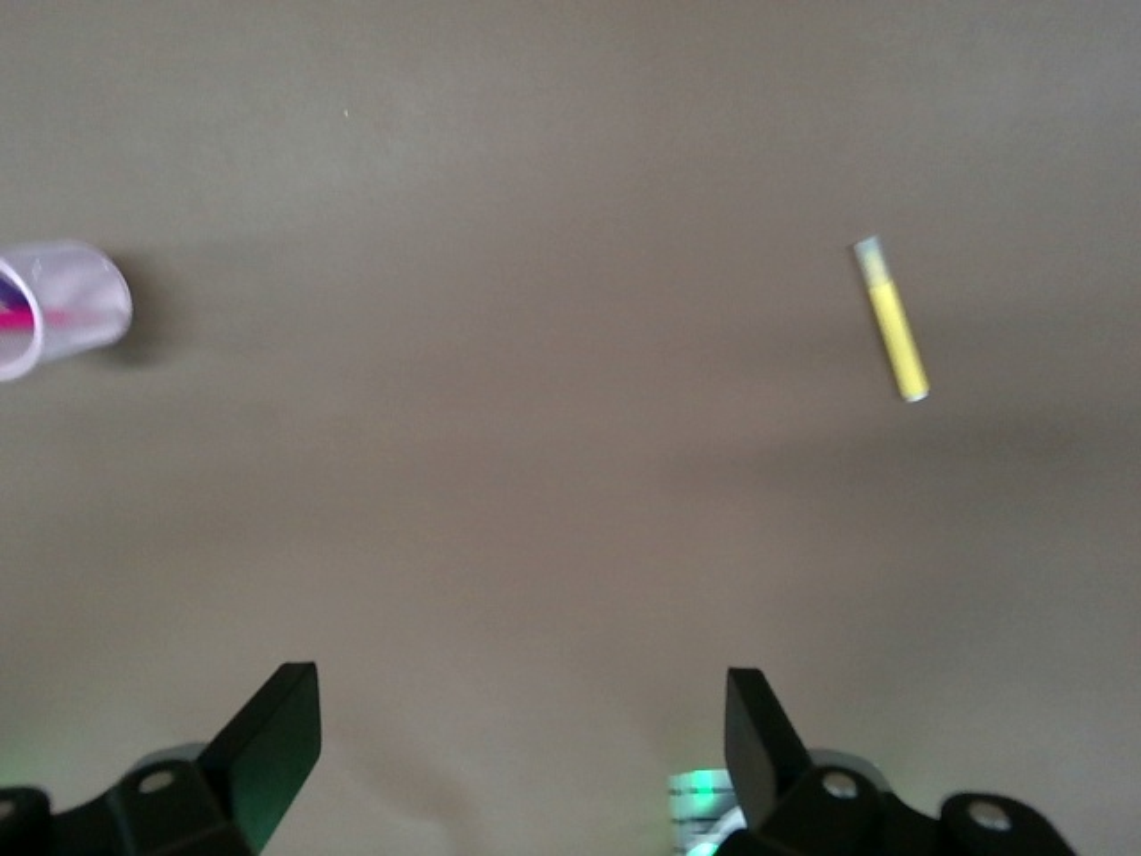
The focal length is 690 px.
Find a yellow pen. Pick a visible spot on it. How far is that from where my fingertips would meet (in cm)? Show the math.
Where the fingertips would meet: at (529, 682), depth ≈ 16.4 cm
Yellow pen: at (890, 320), depth ≈ 52.0 cm
Forward = object depth - fingertip depth = 52.0 - 16.4 = 35.6 cm
Right of the fingertips ≈ 25.0 cm
Down from the fingertips ≈ -14.4 cm
Distance = √(forward² + right² + down²) = √(35.6² + 25.0² + (-14.4)²) = 45.8 cm
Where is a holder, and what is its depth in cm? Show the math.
Pixel: (73, 300)
Edges: (66, 241), (66, 355)
Size in the image = 355 - 241 = 114 px
Actual size ≈ 9.0 cm
Distance from the camera = focal length × actual size / size in the image = 690 × 9.0 / 114 = 54.5 cm
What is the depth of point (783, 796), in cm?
11.2
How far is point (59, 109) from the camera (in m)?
0.520
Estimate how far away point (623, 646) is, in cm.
63.6
